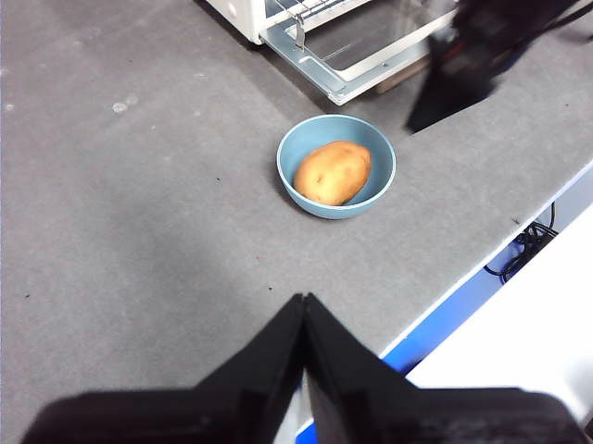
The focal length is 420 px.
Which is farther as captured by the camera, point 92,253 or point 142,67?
point 142,67

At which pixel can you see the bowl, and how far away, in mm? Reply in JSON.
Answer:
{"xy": [335, 211], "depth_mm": 413}

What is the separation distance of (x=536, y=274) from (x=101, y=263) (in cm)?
43.6

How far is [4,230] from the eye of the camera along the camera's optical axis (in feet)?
1.454

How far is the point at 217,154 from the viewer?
0.497 meters

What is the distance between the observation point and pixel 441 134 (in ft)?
1.691

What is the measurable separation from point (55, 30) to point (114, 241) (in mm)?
378

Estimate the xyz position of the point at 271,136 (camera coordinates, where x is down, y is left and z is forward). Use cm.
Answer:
(-10.6, 3.9, 51.4)

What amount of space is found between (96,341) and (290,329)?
13.75 inches

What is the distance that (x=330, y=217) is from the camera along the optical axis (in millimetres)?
435

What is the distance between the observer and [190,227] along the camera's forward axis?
448 millimetres

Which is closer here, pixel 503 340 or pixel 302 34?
pixel 503 340

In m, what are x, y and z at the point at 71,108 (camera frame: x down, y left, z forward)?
(-0.143, 0.290, 0.530)

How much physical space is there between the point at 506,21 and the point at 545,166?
9.50 inches

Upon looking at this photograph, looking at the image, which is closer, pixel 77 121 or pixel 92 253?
pixel 92 253

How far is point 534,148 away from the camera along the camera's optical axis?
505 mm

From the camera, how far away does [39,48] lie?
0.586 meters

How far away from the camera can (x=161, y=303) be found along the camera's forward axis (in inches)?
15.99
